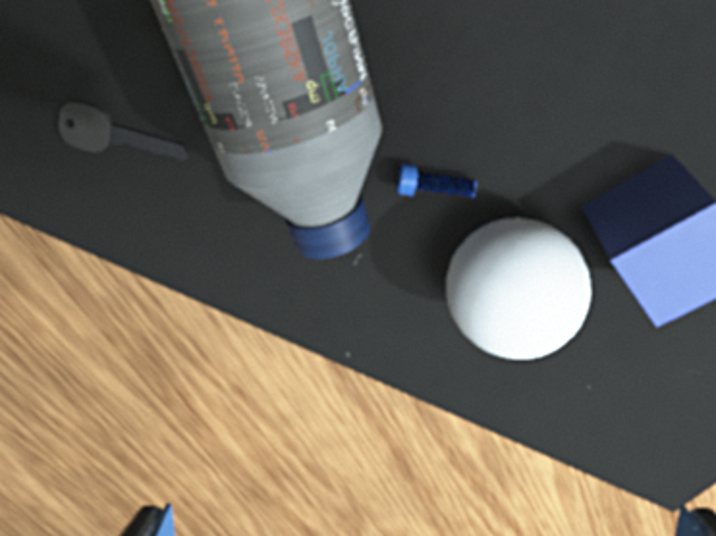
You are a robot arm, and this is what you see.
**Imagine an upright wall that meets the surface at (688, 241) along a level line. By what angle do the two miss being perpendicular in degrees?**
0°.

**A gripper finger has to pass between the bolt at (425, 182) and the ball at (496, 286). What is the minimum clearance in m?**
0.013 m.

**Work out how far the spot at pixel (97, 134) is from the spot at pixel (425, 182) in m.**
0.132 m.

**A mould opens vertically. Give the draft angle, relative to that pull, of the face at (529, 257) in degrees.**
29°.

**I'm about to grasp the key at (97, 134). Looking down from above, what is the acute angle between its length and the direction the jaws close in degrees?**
18°.

